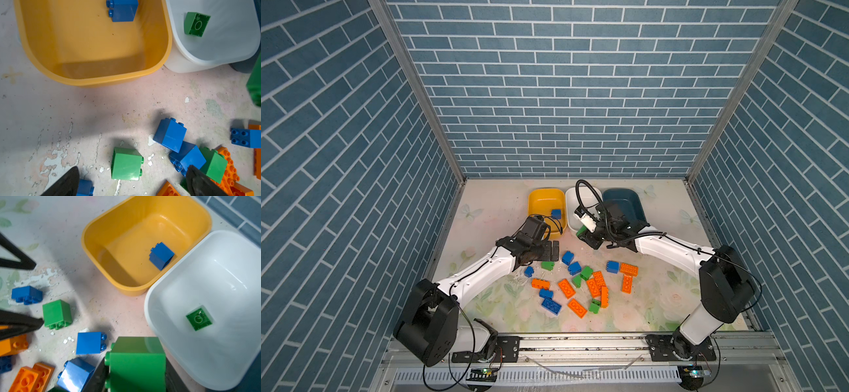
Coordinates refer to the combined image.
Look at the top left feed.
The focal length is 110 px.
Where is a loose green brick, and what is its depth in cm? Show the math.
Pixel: (126, 163)
Edge pixels: (111, 162), (141, 166)
Size in the image = sqrt((141 - 111)**2 + (166 - 162)**2) = 30 px
Physical size ~ 4.0 cm
Distance from the camera = focal length * physical size / size in the image = 110 * 4.0 / 30 = 14.7 cm
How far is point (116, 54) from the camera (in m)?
0.188
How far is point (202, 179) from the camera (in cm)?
7.4
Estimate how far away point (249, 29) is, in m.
0.186
